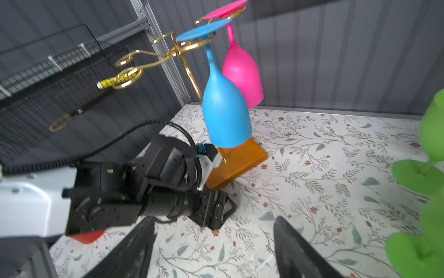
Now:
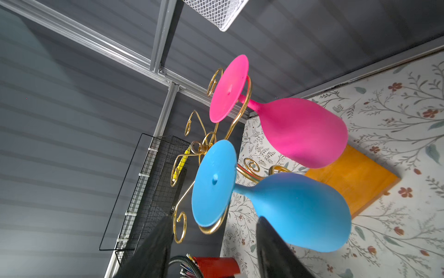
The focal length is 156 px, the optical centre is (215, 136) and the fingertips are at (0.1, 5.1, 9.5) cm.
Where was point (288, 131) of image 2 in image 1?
[240, 67]
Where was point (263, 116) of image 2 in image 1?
[232, 50]
